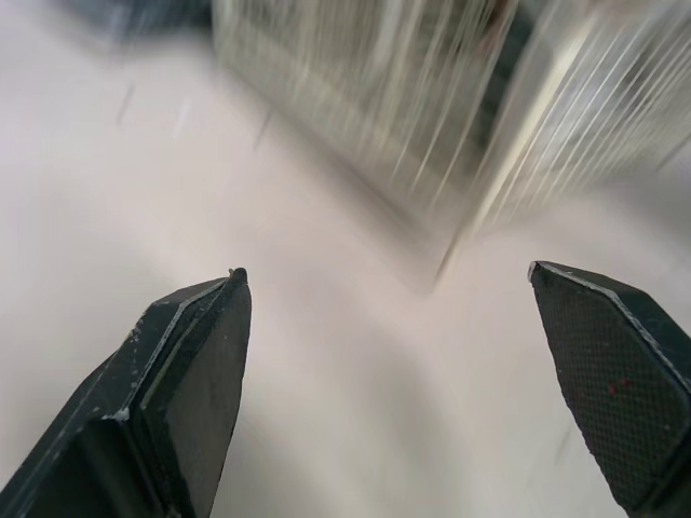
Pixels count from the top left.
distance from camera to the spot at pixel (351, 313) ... 15.3cm
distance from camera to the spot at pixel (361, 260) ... 17.4cm
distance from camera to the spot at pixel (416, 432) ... 12.7cm
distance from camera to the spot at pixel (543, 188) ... 22.9cm
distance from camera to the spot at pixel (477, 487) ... 11.4cm
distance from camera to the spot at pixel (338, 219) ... 18.9cm
